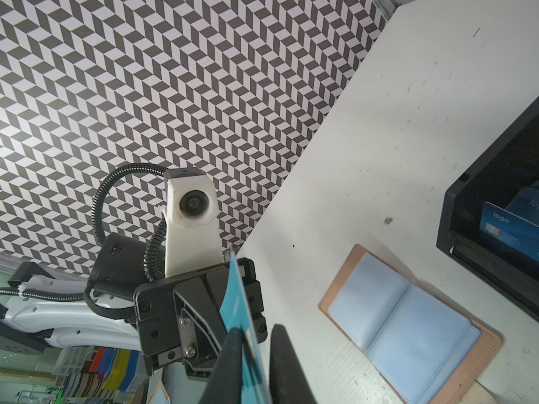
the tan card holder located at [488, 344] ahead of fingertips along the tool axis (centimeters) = 6.5
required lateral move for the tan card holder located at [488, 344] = right
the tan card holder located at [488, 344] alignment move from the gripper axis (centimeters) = right 20.9; down 9.8
